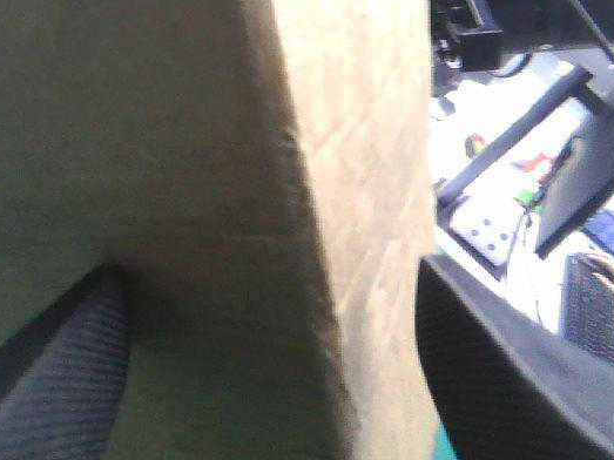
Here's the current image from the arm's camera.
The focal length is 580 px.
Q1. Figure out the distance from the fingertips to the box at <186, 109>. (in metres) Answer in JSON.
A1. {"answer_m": 0.047}

